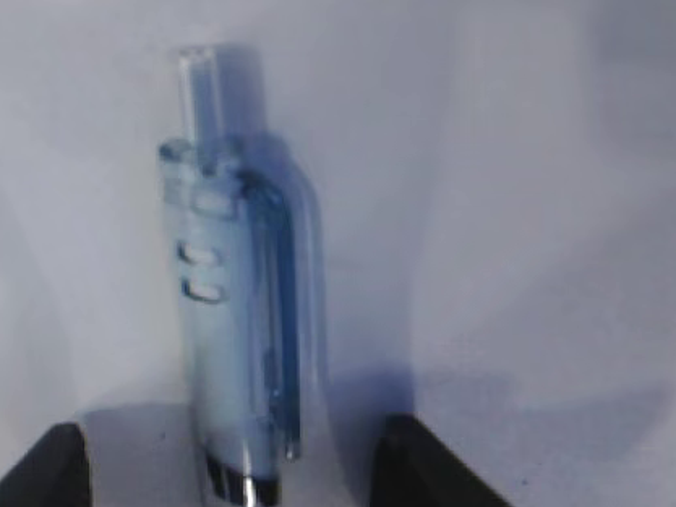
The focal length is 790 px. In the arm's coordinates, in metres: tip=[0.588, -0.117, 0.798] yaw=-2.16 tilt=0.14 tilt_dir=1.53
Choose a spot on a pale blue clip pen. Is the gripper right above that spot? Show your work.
Pale blue clip pen: at (239, 407)
Spot straight below the gripper: (225, 444)
Gap right in the picture ~ 0.002 m
Gap up in the picture ~ 0.013 m
Picture right, in the arm's axes = (cos(yaw), sin(yaw)) = (cos(-2.16), sin(-2.16)) = (-0.556, -0.831)
Picture up, in the arm's axes = (-sin(yaw), cos(yaw)) = (0.831, -0.556)
Move = gap right * picture right + gap up * picture up = 0.002 * (-0.556, -0.831) + 0.013 * (0.831, -0.556) = (0.010, -0.009) m
New position = tip + move = (0.588, -0.117) + (0.010, -0.009) = (0.598, -0.126) m
Length of the move = sqrt(0.010**2 + (-0.009)**2) = 0.013 m
Lined up (within 0.02 m)? 0.013 < 0.02, so yes
